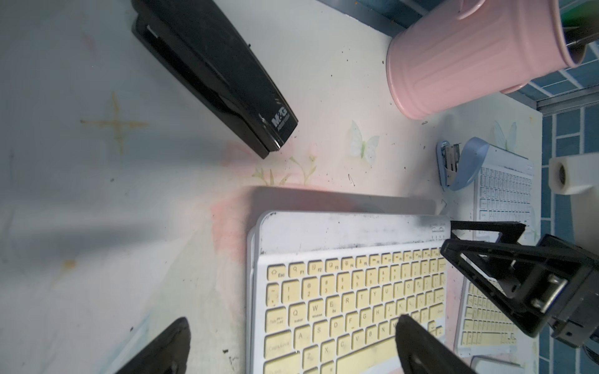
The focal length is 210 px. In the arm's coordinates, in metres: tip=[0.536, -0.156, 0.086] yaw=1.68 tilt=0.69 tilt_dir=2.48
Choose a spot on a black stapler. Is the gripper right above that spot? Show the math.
Black stapler: pixel (221, 74)
Spot straight below the gripper: (255, 281)
Gap right in the image ≈ -0.026 m
Gap up in the image ≈ 0.112 m
Image right, in the arm's axes = (cos(yaw), sin(yaw)) = (cos(1.68), sin(1.68)) = (-0.109, 0.994)
Image up, in the arm's axes = (-sin(yaw), cos(yaw)) = (-0.994, -0.109)
Move = gap right * image right + gap up * image up = -0.026 * (-0.109, 0.994) + 0.112 * (-0.994, -0.109) = (-0.108, -0.038) m
Goal = tip + move = (0.536, -0.156) + (-0.108, -0.038) = (0.428, -0.194) m
Distance to move = sqrt((-0.108)^2 + (-0.038)^2) = 0.114 m
Lined up (within 0.02 m)? 0.114 >= 0.02, so no
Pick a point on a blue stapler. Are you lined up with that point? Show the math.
Blue stapler: pixel (460, 165)
Spot straight below the gripper: (255, 281)
Gap right in the image ≈ 0.252 m
Gap up in the image ≈ 0.089 m
Image right, in the arm's axes = (cos(yaw), sin(yaw)) = (cos(1.68), sin(1.68)) = (-0.109, 0.994)
Image up, in the arm's axes = (-sin(yaw), cos(yaw)) = (-0.994, -0.109)
Move = gap right * image right + gap up * image up = 0.252 * (-0.109, 0.994) + 0.089 * (-0.994, -0.109) = (-0.116, 0.241) m
Goal = tip + move = (0.536, -0.156) + (-0.116, 0.241) = (0.420, 0.085) m
Distance to move = sqrt((-0.116)^2 + 0.241^2) = 0.267 m
Lined up (within 0.02 m)? 0.267 >= 0.02, so no
